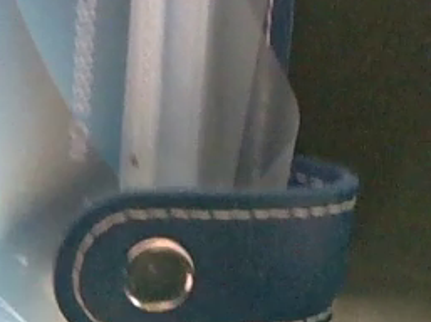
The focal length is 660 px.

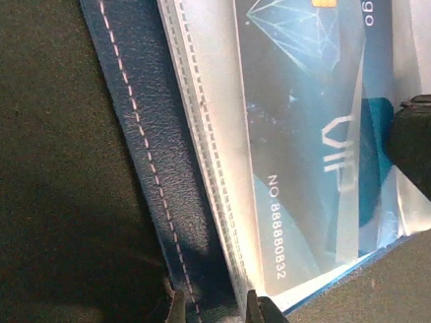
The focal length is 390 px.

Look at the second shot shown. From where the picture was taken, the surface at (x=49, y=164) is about 83 millimetres away.
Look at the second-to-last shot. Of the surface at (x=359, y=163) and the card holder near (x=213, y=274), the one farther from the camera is the surface at (x=359, y=163).
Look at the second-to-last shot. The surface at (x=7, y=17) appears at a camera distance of 91 millimetres.
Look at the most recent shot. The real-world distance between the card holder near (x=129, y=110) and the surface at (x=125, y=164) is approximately 13 millimetres.
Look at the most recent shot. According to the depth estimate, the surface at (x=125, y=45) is 83 millimetres from the camera.
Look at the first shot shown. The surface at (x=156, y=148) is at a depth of 98 millimetres.
